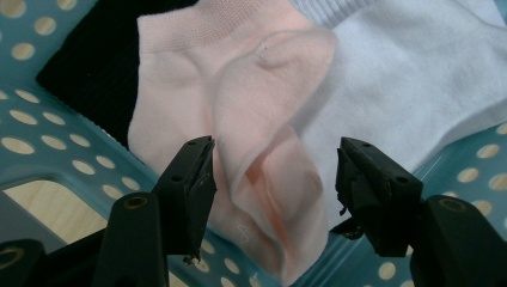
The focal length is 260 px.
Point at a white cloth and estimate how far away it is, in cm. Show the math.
Position in the image: (413, 91)
Edges: (349, 17), (433, 154)
Span in the image = √((433 − 349)² + (154 − 17)²) = 161 px
Real span ≈ 7.8 cm
Depth = focal length × real span / span in the image = 260 × 7.8 / 161 = 12.6 cm
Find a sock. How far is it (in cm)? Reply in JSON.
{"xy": [237, 55], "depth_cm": 11.7}
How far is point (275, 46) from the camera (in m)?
0.10
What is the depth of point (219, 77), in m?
0.12
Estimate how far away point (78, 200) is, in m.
0.14
